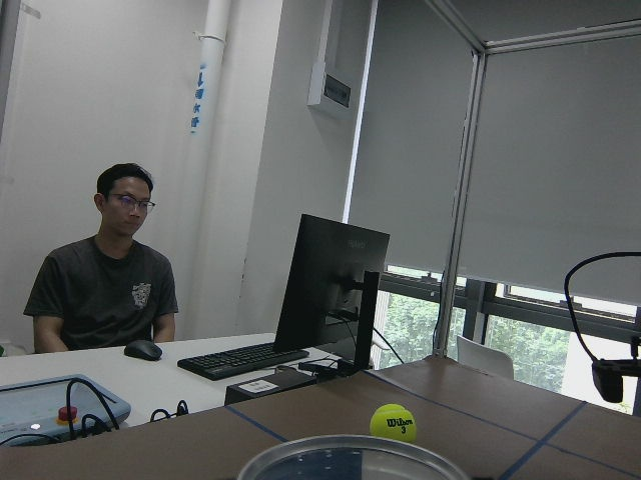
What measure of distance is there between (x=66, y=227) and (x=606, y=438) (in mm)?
2280

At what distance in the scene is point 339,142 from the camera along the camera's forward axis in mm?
2820

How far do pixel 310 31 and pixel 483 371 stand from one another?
200.8cm

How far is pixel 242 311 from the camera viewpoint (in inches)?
93.53

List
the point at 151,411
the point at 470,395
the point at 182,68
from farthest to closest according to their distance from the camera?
the point at 182,68, the point at 470,395, the point at 151,411

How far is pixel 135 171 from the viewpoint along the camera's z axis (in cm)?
163.7

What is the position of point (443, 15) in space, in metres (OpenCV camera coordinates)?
(0.306, -0.567, 1.160)

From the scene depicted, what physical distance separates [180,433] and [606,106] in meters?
2.345

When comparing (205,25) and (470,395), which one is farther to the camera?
(205,25)

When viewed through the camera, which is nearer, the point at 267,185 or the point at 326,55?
the point at 267,185

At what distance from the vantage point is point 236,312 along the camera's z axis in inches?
92.18

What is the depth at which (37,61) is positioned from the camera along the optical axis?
6.812 ft

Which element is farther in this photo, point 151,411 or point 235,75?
point 235,75

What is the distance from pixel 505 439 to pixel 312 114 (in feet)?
6.946

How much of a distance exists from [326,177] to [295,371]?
1.778 metres

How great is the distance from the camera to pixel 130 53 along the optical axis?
238.7cm

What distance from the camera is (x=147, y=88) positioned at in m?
2.479

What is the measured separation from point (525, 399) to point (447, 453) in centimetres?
44.0

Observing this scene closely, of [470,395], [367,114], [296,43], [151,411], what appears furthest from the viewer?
[367,114]

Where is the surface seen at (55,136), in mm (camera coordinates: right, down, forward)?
(-1238, -494, 2167)

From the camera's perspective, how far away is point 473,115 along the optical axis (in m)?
1.345

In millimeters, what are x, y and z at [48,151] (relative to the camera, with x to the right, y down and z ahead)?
(-1262, -421, 2152)

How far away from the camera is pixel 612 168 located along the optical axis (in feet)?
7.023
